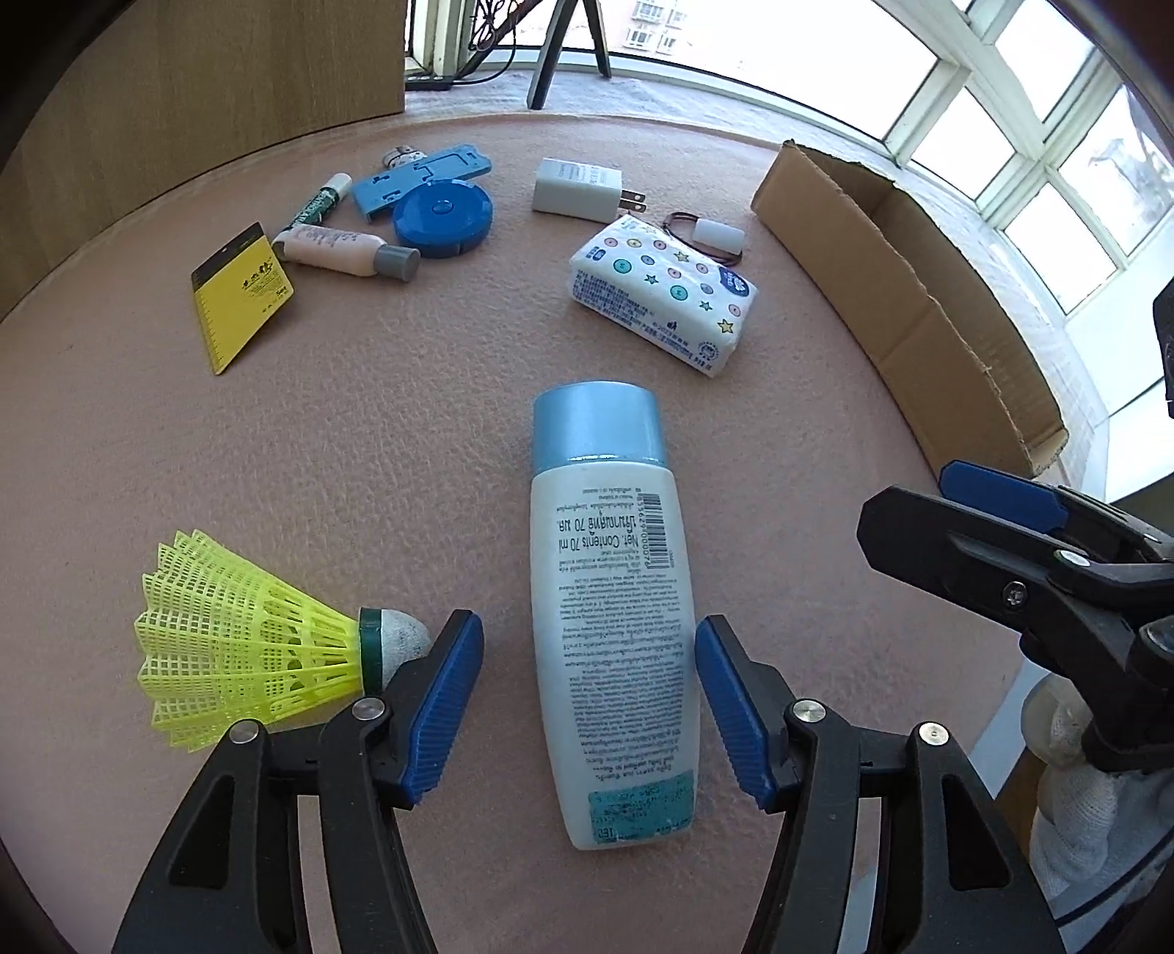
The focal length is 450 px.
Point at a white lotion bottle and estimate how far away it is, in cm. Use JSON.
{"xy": [613, 631], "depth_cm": 11.4}
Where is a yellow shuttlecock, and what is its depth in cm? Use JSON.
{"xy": [242, 653], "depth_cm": 7.8}
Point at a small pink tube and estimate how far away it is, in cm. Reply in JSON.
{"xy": [341, 249], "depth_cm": 15.7}
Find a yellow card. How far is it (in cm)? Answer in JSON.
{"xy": [241, 293], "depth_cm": 15.0}
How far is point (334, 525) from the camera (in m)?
0.134
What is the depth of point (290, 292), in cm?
15.0
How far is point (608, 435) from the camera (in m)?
0.133
